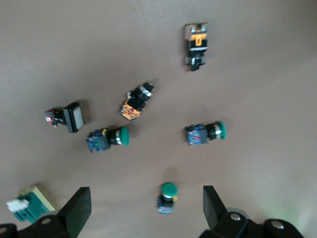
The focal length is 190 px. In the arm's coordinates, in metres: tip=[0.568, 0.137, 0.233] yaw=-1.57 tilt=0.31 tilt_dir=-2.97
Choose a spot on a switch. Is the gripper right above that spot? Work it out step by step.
Switch: at (26, 205)
Going straight down, the gripper lands at: (145, 104)
Offset right in the picture ~ -0.264 m
Offset up in the picture ~ -0.208 m
Picture right, in the arm's axes = (cos(yaw), sin(yaw)) = (cos(-1.57), sin(-1.57)) = (0.001, -1.000)
Picture up, in the arm's axes = (-sin(yaw), cos(yaw)) = (1.000, 0.001)
Move = offset right * picture right + offset up * picture up = -0.264 * (0.001, -1.000) + (-0.208) * (1.000, 0.001) = (-0.208, 0.264) m
New position = tip + move = (0.568, 0.137) + (-0.208, 0.264) = (0.360, 0.401) m
Length of the move = sqrt((-0.208)**2 + 0.264**2) = 0.336 m
Lined up (within 0.02 m)? 0.336 >= 0.02, so no
